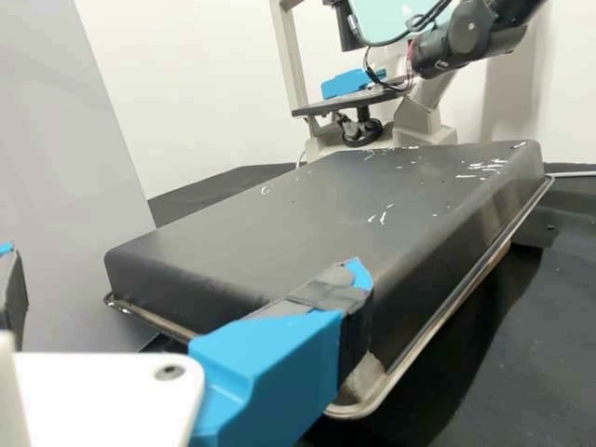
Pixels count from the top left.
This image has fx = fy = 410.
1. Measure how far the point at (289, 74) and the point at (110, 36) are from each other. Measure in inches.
roughly 18.3 in
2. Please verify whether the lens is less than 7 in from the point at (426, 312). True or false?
false
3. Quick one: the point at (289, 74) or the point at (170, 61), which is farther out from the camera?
the point at (170, 61)
